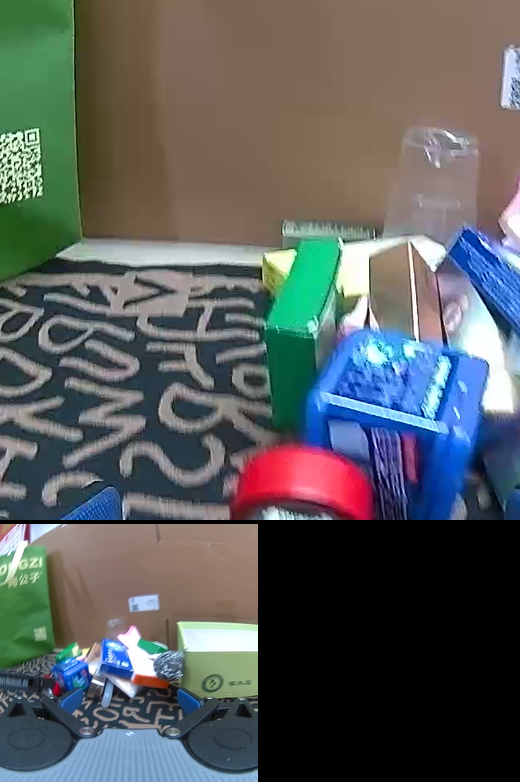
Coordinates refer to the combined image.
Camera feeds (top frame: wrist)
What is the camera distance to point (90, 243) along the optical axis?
1.397 feet

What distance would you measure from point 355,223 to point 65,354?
0.683 ft

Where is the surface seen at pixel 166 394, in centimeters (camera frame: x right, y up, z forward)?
(-4.4, -6.2, 27.3)

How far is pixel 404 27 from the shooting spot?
13.34 inches

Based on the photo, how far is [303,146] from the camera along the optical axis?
1.259 ft

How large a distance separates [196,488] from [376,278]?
5.11 inches

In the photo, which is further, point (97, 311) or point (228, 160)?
point (228, 160)

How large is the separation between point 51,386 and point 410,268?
0.182 metres

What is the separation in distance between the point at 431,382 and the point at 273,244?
23.4 centimetres

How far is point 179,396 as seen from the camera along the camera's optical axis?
272 millimetres

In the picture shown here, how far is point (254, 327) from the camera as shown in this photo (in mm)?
322

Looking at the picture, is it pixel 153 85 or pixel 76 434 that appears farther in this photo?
pixel 153 85

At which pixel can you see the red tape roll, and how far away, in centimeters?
(301, 510), 17.1 centimeters

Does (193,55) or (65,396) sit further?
(193,55)

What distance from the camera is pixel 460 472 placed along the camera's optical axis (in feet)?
0.592

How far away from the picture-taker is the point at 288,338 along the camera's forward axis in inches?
8.78

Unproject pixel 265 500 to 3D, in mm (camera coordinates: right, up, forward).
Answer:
(1, -71, 169)

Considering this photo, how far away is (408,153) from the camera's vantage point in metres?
0.343

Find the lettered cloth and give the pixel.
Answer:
(13, 409)
